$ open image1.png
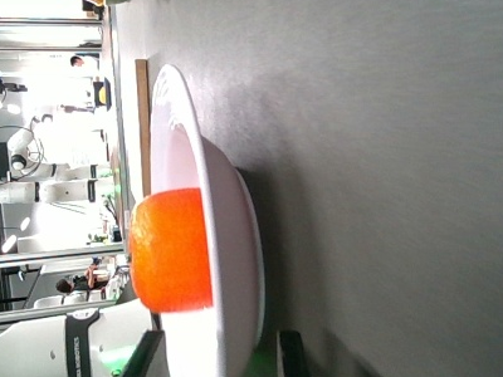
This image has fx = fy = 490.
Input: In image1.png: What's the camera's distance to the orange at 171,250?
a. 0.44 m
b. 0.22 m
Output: b
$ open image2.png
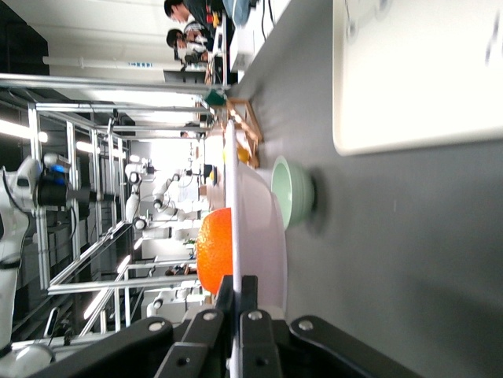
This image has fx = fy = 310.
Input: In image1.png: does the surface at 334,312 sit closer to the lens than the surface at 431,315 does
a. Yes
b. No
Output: b
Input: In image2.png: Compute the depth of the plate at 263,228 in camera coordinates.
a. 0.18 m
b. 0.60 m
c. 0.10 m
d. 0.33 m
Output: a
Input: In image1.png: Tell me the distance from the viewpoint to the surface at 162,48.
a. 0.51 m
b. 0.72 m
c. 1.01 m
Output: a
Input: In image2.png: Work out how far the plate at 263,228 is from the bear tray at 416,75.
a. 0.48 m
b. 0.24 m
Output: b
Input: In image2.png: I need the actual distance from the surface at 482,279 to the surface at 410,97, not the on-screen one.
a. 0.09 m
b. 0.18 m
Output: b
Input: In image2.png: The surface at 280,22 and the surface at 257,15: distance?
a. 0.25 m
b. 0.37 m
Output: b
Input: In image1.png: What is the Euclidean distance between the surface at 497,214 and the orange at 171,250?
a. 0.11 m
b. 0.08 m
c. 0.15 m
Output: c
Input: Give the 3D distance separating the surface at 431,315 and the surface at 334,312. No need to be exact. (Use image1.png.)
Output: 0.05 m
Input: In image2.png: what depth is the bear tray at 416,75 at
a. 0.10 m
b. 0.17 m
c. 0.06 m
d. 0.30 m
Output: d
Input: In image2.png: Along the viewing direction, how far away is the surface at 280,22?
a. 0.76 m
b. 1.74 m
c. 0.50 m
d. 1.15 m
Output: a
